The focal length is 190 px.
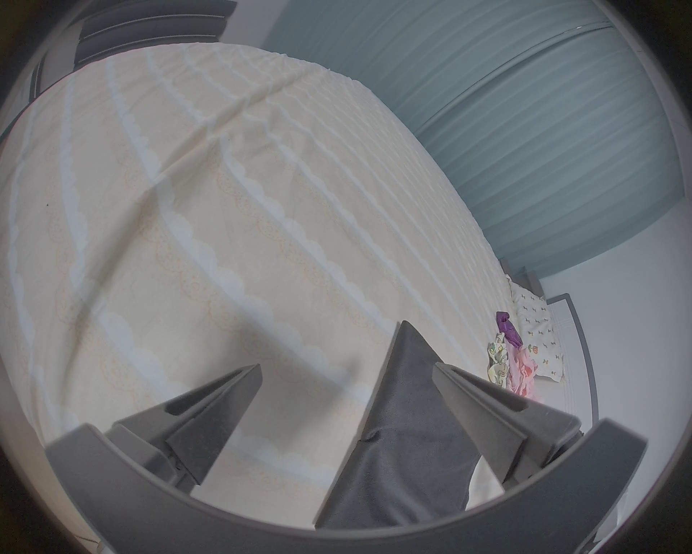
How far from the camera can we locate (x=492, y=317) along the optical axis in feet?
1.660

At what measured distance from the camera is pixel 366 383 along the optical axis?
157 millimetres

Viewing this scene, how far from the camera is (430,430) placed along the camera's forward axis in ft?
0.498

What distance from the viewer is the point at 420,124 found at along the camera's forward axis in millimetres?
1015

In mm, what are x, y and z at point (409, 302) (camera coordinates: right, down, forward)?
(86, 33, 241)

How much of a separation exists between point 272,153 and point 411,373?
0.925ft

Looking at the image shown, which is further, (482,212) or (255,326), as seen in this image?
(482,212)

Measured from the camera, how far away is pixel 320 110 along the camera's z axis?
0.302 m

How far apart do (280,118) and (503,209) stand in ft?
5.235

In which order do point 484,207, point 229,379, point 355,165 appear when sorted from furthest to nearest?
1. point 484,207
2. point 355,165
3. point 229,379

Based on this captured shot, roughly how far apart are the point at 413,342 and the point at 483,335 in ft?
1.163

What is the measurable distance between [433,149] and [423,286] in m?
1.334

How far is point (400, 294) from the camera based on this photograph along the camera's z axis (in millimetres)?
234

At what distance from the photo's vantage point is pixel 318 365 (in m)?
0.137

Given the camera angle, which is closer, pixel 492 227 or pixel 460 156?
pixel 460 156

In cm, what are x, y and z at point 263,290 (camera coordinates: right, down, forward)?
(-6.1, 1.0, 13.3)

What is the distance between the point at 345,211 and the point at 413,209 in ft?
0.687

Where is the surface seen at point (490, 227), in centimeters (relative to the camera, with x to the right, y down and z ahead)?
(116.4, -40.2, 124.4)

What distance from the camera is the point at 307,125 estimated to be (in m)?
0.248

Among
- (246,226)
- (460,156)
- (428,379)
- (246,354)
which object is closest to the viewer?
(246,354)

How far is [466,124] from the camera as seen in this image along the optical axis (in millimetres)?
883

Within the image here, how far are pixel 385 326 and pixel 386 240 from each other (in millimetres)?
122

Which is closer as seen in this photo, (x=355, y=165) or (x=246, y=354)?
(x=246, y=354)
